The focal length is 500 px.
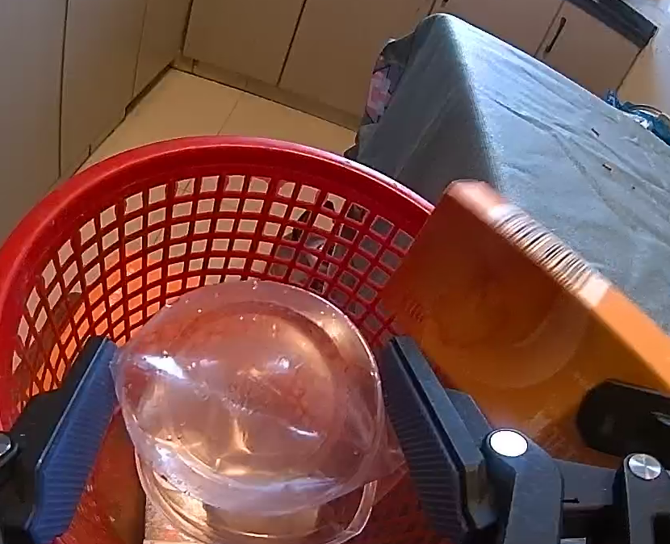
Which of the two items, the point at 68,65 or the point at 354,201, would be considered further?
the point at 68,65

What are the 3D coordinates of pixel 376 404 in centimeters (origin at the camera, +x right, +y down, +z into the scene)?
(1.1, 3.3, 12.2)

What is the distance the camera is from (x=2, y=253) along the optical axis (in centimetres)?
13.2

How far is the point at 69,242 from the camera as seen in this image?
0.174m

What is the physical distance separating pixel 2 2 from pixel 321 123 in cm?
120.8

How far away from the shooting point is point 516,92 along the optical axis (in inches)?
16.90

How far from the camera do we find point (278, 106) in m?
1.614

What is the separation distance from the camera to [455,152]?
1.150 feet

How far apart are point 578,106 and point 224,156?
1.531 feet

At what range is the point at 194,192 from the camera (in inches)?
8.23

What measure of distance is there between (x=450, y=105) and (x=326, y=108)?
1288 mm

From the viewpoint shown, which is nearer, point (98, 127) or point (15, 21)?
point (15, 21)

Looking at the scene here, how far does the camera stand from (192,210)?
8.47 inches

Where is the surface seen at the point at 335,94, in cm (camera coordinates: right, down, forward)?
(1.2, -58.3, 156.3)

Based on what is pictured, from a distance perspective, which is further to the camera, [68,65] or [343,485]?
[68,65]

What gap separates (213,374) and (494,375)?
8.1cm

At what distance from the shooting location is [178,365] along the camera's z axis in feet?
0.409
